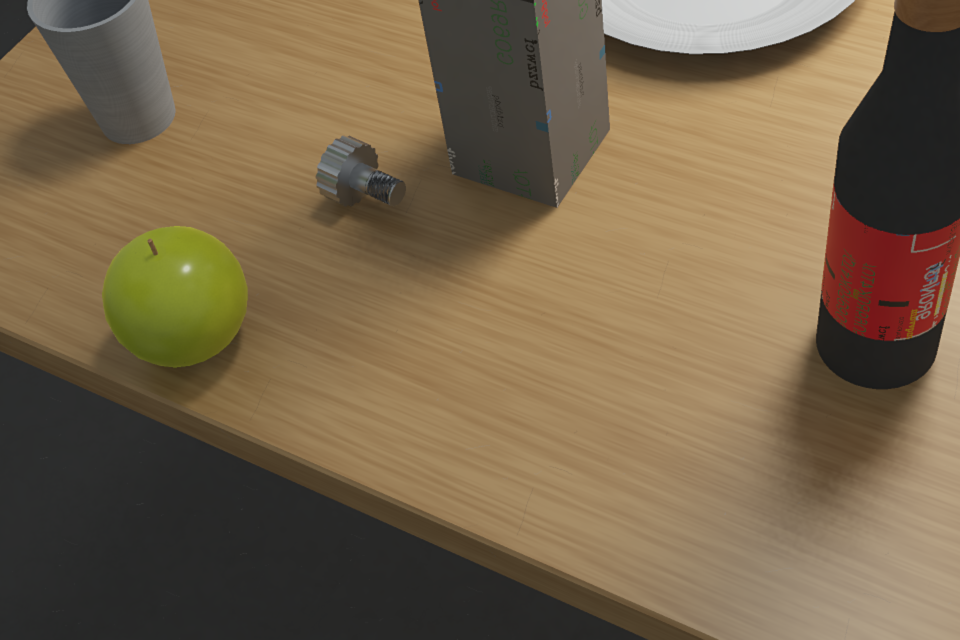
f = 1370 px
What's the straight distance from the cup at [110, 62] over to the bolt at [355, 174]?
16.1 cm

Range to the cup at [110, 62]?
79.9 cm

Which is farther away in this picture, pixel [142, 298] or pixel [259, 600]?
pixel [259, 600]

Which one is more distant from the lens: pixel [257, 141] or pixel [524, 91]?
pixel [257, 141]

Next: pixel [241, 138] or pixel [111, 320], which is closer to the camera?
pixel [111, 320]

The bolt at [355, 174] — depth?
78.0 cm

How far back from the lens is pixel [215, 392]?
72.7 cm

